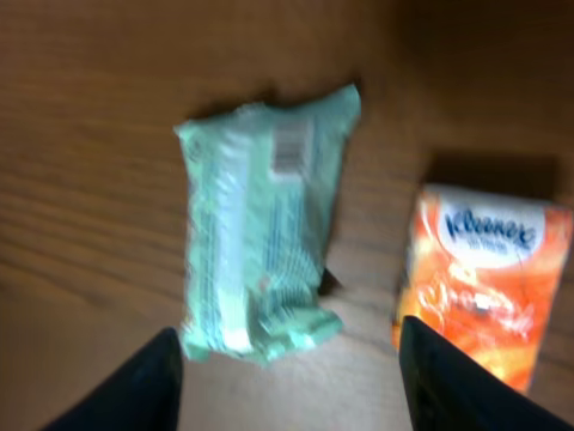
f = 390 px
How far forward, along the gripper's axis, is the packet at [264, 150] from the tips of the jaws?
0.071 metres.
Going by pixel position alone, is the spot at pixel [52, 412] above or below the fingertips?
Below.
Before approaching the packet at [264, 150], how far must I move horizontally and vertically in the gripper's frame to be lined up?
0.006 metres to the left, 0.032 metres up.
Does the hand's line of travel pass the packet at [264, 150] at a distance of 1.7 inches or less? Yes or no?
Yes
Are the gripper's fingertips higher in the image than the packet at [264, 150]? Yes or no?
No.
